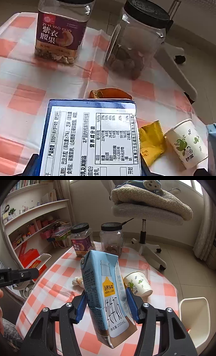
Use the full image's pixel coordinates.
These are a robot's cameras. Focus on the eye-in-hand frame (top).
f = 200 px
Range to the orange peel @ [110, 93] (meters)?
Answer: 0.371 meters.
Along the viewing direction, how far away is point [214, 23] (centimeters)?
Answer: 120.1 centimeters.
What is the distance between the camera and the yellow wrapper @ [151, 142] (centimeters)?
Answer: 34.1 centimeters.
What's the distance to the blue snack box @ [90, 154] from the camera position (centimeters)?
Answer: 10.1 centimeters.
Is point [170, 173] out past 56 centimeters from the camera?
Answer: No.
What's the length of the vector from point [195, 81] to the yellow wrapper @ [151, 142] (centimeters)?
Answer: 81.3 centimeters.
